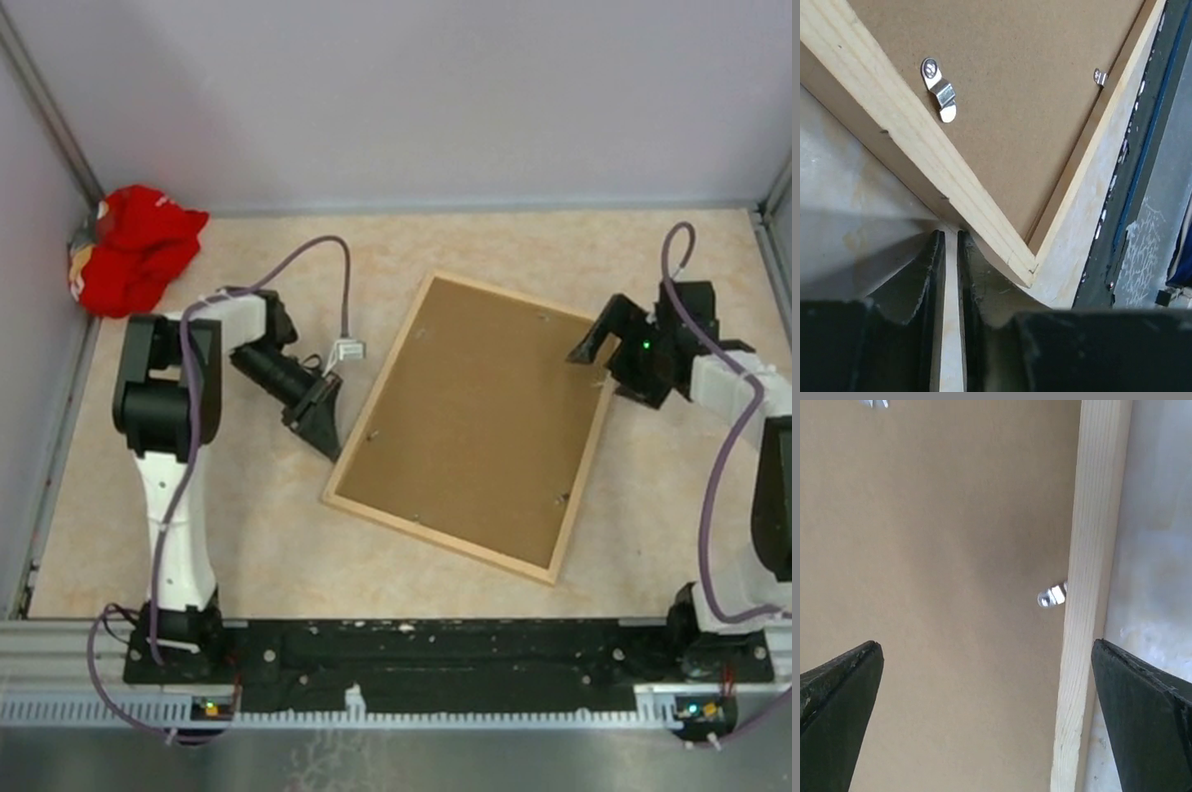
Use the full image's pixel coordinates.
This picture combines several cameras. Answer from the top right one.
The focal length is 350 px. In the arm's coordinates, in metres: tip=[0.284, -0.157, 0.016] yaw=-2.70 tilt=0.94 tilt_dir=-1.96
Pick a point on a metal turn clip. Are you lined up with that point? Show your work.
Metal turn clip: at (938, 86)
Spot straight below the gripper: (940, 237)
Gap right in the picture: about -0.010 m
Gap up in the picture: about 0.062 m
Picture right, in the arm's axes = (cos(yaw), sin(yaw)) = (cos(-2.70), sin(-2.70)) = (-0.904, -0.427)
Picture up, in the arm's axes = (-sin(yaw), cos(yaw)) = (0.427, -0.904)
Move = gap right * picture right + gap up * picture up = -0.010 * (-0.904, -0.427) + 0.062 * (0.427, -0.904) = (0.036, -0.052) m
Target = tip + move = (0.284, -0.157) + (0.036, -0.052) = (0.320, -0.209) m
Length of the move = sqrt(0.036^2 + (-0.052)^2) = 0.063 m
Lined up (within 0.02 m)? 0.063 >= 0.02, so no
